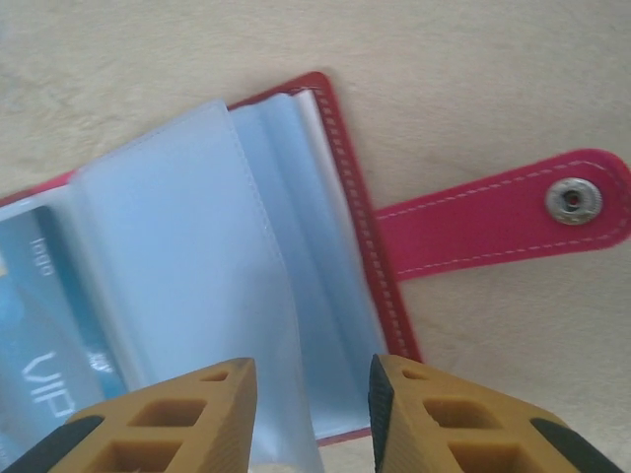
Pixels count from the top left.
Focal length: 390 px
Question: Please estimate how far the blue card at <39, 356> lies ahead of the gripper tips along its pointing axis.
Answer: About 2.3 centimeters along the axis.

Question: Should the end effector go left or right so it's aligned with the blue card at <39, 356>?
Answer: Easy: left.

